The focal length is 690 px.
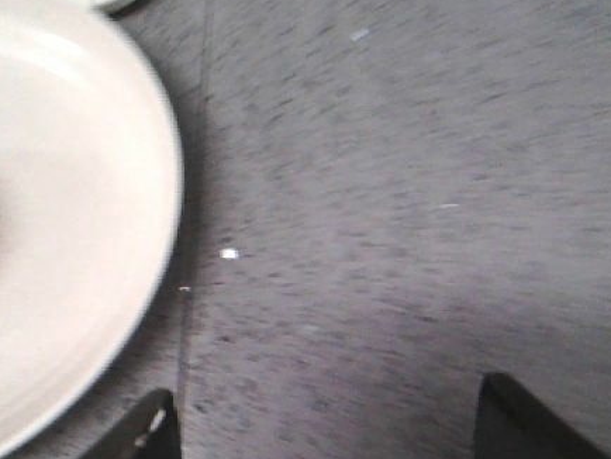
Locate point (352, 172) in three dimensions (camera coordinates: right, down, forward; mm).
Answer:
(18, -22, 264)

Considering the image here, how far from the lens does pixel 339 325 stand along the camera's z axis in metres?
0.239

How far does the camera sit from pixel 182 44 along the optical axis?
0.291m

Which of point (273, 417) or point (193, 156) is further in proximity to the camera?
point (193, 156)

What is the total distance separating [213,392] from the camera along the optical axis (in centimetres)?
23.2

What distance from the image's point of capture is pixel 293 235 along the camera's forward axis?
25.4cm

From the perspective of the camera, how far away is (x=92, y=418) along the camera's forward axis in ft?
0.756

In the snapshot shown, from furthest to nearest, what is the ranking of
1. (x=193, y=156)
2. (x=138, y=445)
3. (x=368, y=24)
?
1. (x=368, y=24)
2. (x=193, y=156)
3. (x=138, y=445)

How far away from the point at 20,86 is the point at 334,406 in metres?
0.176

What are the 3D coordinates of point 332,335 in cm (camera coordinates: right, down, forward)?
(0.9, 3.7, 23.8)

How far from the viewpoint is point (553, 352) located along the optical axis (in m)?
0.232

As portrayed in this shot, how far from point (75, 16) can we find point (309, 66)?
0.299ft

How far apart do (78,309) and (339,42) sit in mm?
148

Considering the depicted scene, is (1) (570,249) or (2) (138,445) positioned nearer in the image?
(2) (138,445)

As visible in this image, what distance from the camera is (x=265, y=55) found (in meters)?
0.288

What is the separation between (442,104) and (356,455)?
0.138 m

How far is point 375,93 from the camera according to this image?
0.912ft

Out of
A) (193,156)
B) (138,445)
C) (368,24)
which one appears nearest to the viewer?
(138,445)

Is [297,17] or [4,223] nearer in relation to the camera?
[4,223]

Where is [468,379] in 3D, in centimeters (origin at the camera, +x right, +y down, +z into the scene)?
(5.4, 5.0, 23.0)

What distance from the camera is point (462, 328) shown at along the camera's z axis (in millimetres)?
237

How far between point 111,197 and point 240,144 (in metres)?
0.052
